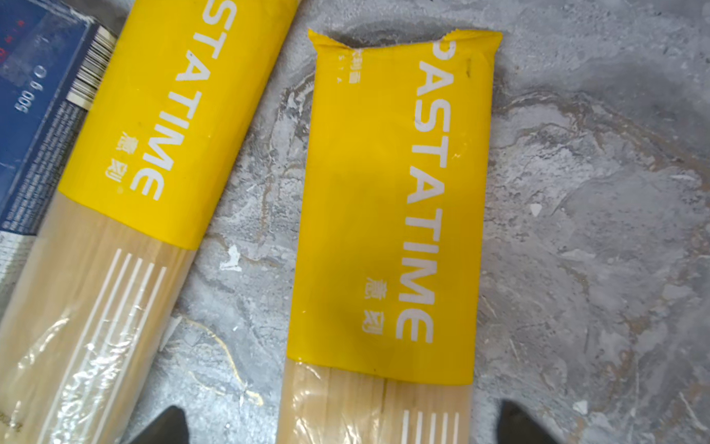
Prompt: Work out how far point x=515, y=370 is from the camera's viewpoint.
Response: 16.6 cm

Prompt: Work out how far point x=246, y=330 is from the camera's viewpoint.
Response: 17.8 cm

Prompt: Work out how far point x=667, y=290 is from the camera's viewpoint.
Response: 16.4 cm

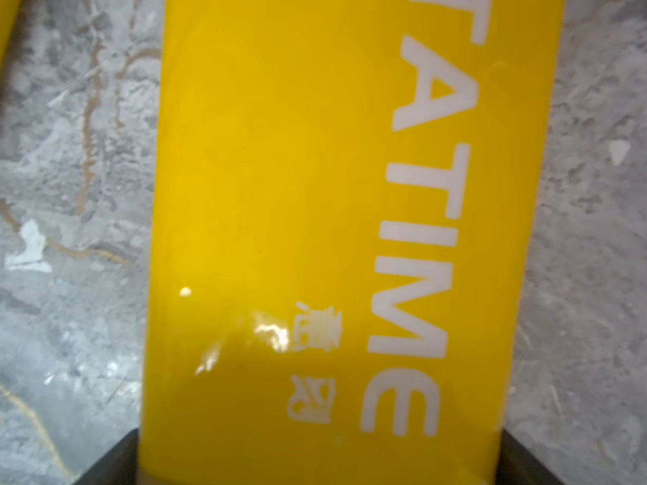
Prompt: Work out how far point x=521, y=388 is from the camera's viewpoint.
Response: 9.8 cm

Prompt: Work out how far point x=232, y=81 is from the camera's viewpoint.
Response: 6.9 cm

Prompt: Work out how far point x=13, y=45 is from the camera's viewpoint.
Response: 9.1 cm

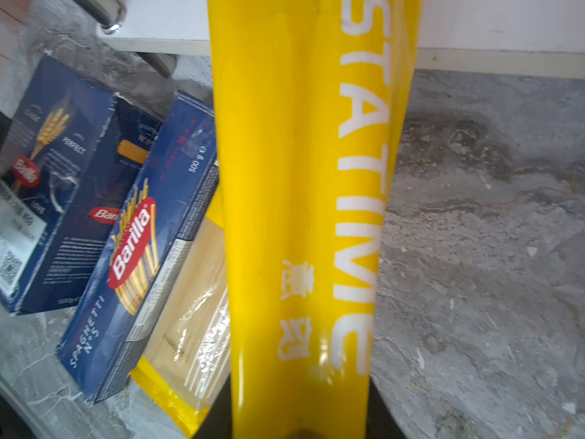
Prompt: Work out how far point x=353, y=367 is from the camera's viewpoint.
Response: 6.2 cm

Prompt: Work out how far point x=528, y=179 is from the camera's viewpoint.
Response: 16.5 cm

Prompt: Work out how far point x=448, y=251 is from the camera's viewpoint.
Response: 17.6 cm

